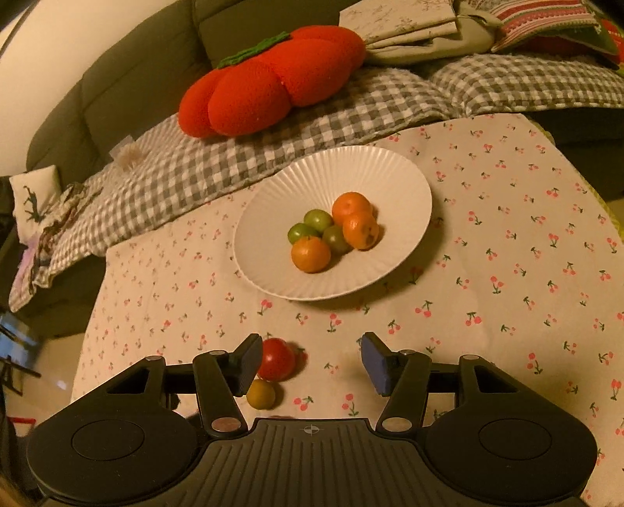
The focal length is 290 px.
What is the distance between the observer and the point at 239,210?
40.8 cm

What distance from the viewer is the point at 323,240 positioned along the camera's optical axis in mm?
271

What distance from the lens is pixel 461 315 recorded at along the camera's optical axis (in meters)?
0.217

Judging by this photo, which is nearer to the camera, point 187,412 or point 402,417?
point 402,417

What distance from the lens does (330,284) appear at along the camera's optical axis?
0.248 m

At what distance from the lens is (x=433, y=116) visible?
0.340 metres

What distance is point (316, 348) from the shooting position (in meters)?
0.252

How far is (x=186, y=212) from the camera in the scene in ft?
1.511

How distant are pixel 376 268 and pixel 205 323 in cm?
20.2

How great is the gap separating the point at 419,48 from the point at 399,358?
1.880 ft

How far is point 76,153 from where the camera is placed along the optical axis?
0.833 m

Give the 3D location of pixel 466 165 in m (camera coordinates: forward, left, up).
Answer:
(0.306, -0.189, 0.128)

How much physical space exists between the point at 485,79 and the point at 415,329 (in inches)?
16.35

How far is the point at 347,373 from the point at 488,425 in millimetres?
185

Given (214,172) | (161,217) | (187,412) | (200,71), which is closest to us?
(187,412)

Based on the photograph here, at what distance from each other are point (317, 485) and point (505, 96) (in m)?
0.508

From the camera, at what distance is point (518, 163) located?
272mm

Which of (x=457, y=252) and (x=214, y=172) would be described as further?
(x=214, y=172)

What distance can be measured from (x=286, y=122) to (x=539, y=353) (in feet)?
1.468

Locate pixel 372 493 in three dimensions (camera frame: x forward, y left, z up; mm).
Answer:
(38, -10, -38)

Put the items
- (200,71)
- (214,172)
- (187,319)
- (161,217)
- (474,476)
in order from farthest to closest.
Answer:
(200,71) > (161,217) > (214,172) > (187,319) > (474,476)

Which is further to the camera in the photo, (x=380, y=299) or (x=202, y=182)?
(x=202, y=182)

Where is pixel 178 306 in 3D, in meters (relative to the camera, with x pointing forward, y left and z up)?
(0.348, 0.174, -0.048)
